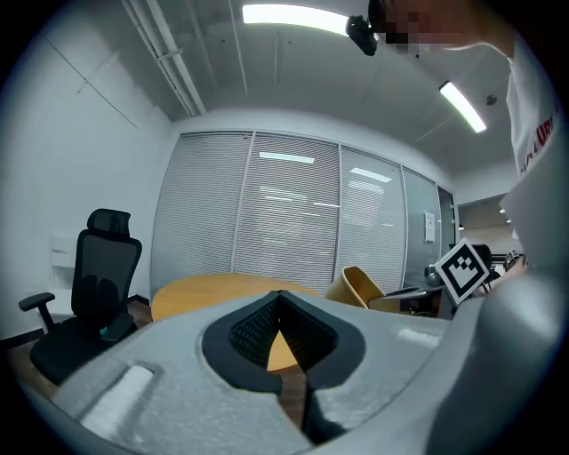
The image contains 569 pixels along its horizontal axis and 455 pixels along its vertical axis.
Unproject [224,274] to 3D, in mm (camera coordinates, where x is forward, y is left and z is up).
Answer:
(1099, 527, -430)

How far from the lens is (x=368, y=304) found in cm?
20.0

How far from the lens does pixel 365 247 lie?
4.693 ft

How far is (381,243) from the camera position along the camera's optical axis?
145.2cm

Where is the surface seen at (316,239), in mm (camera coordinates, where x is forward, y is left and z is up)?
(1399, -353, -145)

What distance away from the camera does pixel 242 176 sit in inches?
55.32

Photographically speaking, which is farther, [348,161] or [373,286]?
[348,161]

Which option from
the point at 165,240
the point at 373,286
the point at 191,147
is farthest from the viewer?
the point at 191,147

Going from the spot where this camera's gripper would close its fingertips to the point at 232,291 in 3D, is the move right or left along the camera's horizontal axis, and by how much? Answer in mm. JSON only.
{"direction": "left", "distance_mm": 328}

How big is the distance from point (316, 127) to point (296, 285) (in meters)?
1.906

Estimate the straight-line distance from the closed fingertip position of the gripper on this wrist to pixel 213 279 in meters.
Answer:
1.025

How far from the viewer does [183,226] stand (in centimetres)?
130.1

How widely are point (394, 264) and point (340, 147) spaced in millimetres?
1694

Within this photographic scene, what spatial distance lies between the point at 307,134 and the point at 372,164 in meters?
0.970

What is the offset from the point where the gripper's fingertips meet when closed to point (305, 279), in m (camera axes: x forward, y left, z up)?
(1.241, -0.220, -0.514)

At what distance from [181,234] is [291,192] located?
4.299ft

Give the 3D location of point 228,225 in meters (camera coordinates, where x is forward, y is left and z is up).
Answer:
(1.342, 0.582, 0.007)

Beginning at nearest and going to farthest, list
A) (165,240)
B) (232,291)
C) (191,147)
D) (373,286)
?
(373,286)
(232,291)
(165,240)
(191,147)

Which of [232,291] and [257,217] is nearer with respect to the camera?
[232,291]

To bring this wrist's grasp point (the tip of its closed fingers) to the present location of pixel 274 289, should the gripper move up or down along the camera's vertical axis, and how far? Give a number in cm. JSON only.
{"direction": "down", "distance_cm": 40.0}

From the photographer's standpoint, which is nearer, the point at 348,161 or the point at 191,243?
the point at 191,243

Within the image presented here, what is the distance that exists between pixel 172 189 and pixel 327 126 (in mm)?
2183

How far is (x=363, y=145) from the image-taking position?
1569 millimetres

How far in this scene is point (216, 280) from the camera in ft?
2.967

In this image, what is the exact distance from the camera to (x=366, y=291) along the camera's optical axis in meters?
0.216

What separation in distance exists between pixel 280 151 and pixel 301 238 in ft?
3.421

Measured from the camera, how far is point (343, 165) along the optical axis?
4.954ft
